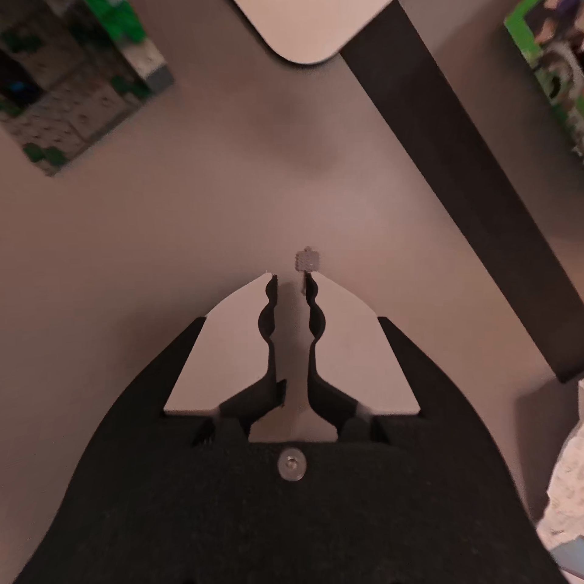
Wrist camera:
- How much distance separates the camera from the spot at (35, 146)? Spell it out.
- Six inches.
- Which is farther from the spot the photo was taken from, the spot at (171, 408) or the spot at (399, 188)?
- The spot at (399, 188).
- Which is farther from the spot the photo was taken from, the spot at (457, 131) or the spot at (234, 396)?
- The spot at (457, 131).
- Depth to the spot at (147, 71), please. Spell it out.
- Five inches.
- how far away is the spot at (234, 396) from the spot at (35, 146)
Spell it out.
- Eight inches.
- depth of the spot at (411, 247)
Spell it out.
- Seven inches.
